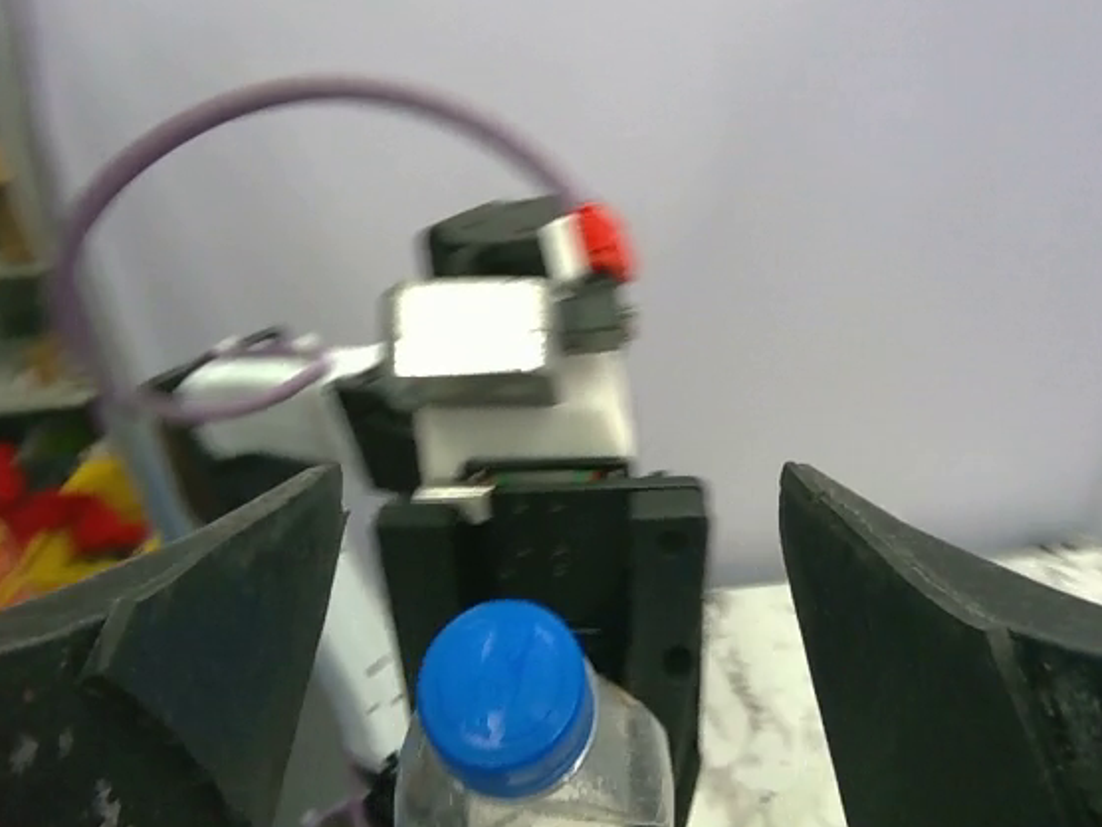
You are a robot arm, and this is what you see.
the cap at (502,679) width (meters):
0.029
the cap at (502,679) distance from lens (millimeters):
129
